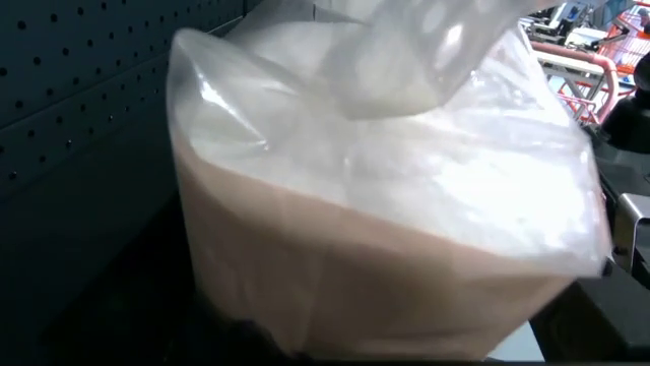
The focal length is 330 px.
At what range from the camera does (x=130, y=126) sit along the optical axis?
354 mm

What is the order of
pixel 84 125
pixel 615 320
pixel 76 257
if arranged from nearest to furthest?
pixel 615 320, pixel 76 257, pixel 84 125

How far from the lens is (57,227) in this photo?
25.1 centimetres

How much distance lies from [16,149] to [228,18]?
332 millimetres

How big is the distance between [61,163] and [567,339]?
360 mm

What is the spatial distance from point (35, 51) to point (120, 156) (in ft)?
0.343

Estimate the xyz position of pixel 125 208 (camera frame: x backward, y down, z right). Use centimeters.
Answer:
(-27.6, 1.6, -16.4)

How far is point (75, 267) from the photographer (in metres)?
0.231

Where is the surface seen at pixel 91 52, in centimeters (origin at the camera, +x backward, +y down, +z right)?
(-28.9, -11.9, -20.2)

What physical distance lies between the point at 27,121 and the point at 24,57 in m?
0.046

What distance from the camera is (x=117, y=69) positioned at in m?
0.320

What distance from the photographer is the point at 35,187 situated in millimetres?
269

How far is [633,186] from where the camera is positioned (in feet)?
1.576

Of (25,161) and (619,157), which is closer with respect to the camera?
(25,161)

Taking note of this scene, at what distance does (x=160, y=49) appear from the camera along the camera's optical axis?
37.1 cm

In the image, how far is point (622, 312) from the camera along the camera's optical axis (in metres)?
0.069

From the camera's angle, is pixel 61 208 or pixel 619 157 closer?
pixel 61 208

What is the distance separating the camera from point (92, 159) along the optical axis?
1.011 ft

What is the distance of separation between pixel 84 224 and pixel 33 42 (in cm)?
13.6

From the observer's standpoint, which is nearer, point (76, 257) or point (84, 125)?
point (76, 257)

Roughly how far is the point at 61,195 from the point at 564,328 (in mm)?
332

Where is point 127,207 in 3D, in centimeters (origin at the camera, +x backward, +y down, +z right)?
(-27.7, 1.5, -16.3)

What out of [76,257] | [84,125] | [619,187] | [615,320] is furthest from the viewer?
[619,187]
